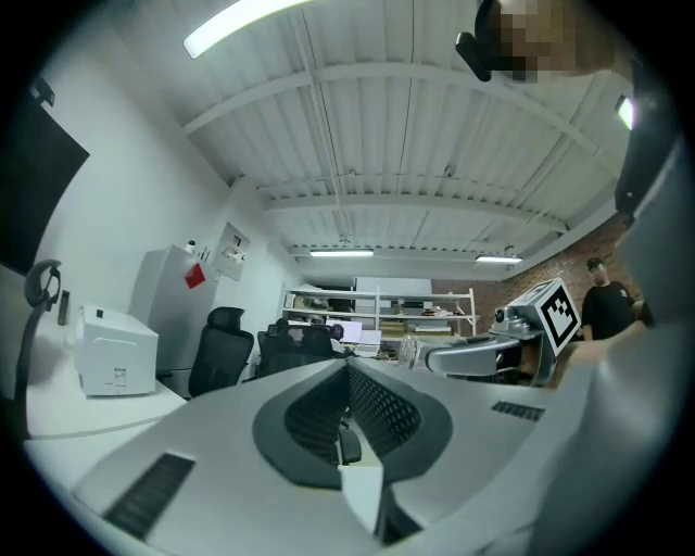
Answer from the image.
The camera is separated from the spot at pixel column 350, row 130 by 186.4 centimetres.
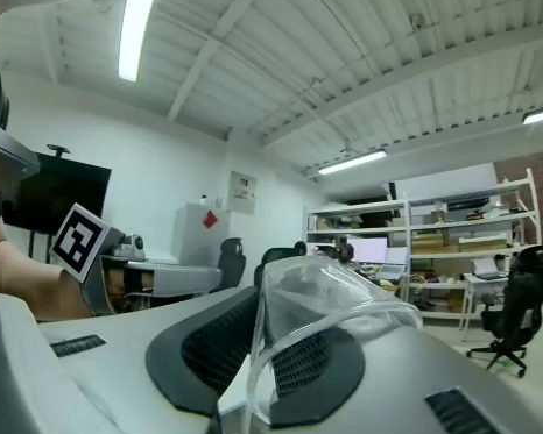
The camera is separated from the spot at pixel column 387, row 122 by 318.1 centimetres.
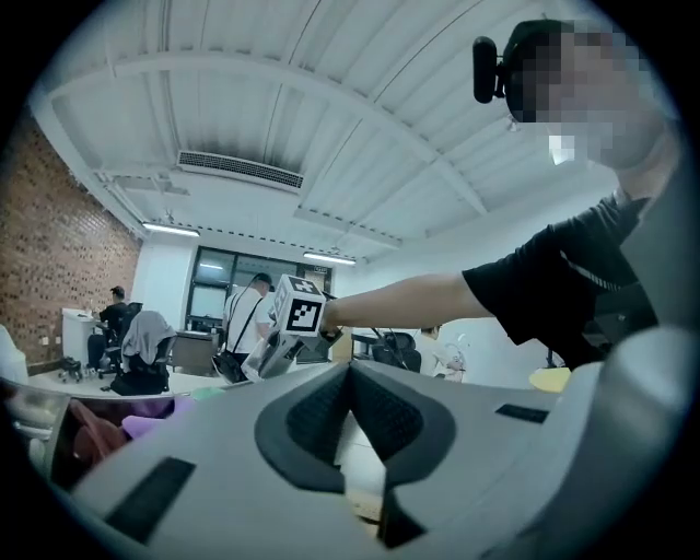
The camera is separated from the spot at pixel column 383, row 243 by 426.9 centimetres.
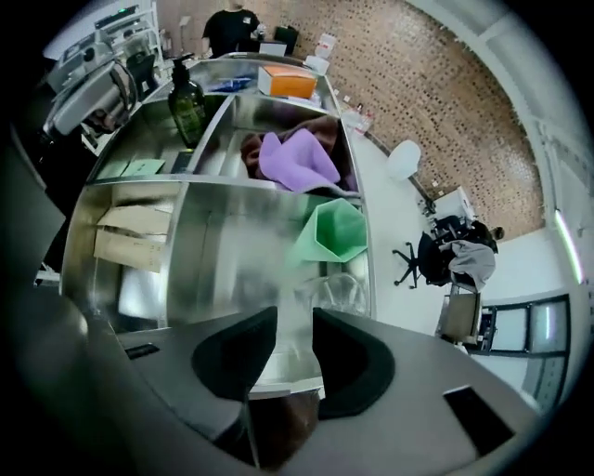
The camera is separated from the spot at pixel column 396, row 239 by 213.5 centimetres.
